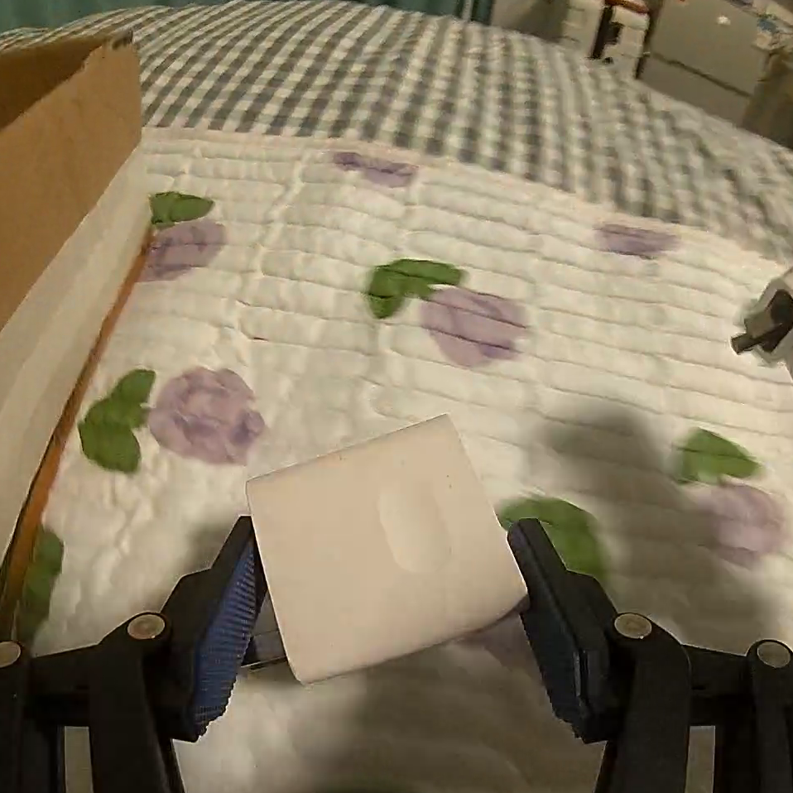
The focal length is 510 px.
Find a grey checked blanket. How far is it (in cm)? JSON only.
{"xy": [449, 89], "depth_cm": 27.4}
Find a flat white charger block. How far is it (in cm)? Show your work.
Pixel: (386, 553)
Endpoints: (267, 588), (494, 512)
Apparent size = sqrt((494 - 267)**2 + (588 - 512)**2) = 239 px
True size ~ 4.8 cm
Depth = focal length * true size / apparent size = 510 * 4.8 / 239 = 10.2 cm
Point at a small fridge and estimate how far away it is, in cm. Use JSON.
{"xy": [705, 40], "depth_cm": 103.7}
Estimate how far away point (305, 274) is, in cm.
21.1
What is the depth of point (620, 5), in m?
1.050
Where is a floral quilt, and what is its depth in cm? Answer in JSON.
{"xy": [490, 329], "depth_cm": 20.3}
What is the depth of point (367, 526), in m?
0.100
